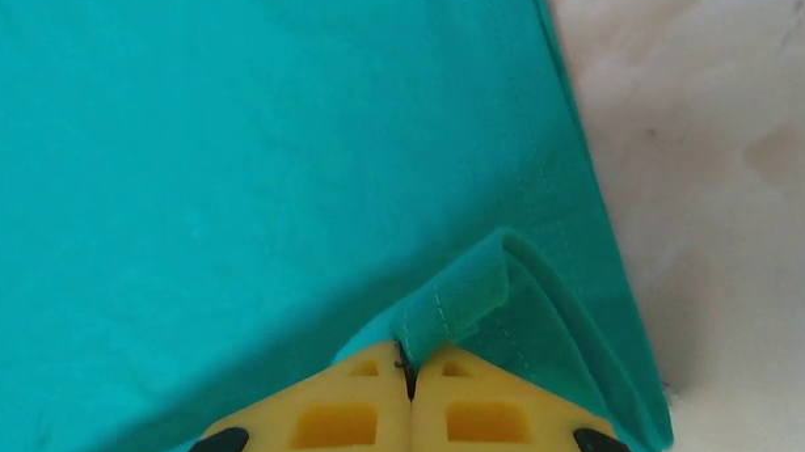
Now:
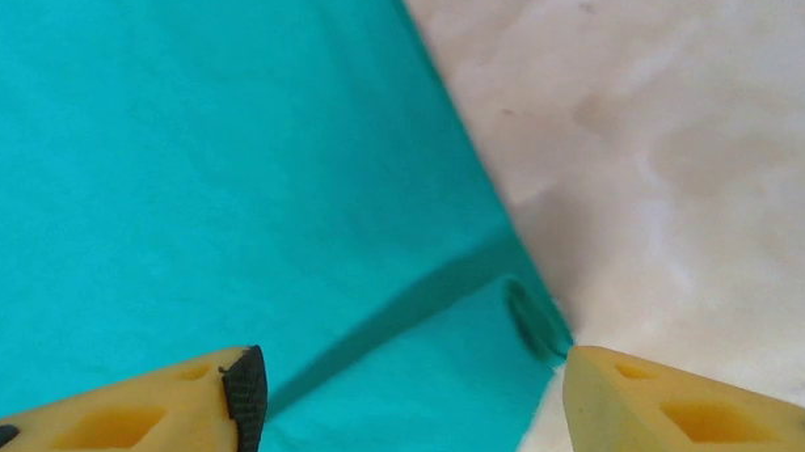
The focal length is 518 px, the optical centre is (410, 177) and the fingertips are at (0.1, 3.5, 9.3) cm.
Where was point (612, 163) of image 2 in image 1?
[792, 229]
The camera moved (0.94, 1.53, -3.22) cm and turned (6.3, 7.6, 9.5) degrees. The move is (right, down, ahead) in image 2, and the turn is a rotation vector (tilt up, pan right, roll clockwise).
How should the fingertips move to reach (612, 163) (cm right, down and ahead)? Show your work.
Same point in image 1: (792, 229)
Lens distortion: small
With the camera's turn undone = (792, 229) rotated by (-6.3, -7.6, -9.5) degrees = (706, 226)
Shift in x = 706 - 612 = 94 px
Pixels from centre = 706 - 410 = 296 px
Depth = (focal length * move right - pixels from centre * move ahead) / shift = (518 * 0.94 - 296 * (-3.22)) / 94 = (486.92 - (-953.12)) / 94 = 1440.04 / 94 = 15.3 cm
Right of the camera = (x - centre x) * depth / focal length = (612 - 410) * 15.3 / 518 = 6.0 cm
Down from the camera = (y - centre y) * depth / focal length = (163 - 177) * 15.3 / 518 = -0.4 cm
From the fingertips = (right, down, depth) - fingertips = (6.0, -0.4, 15.3) - (0.1, 3.5, 9.3) = (5.9, -3.9, 6.0) cm
Between the fingers? no
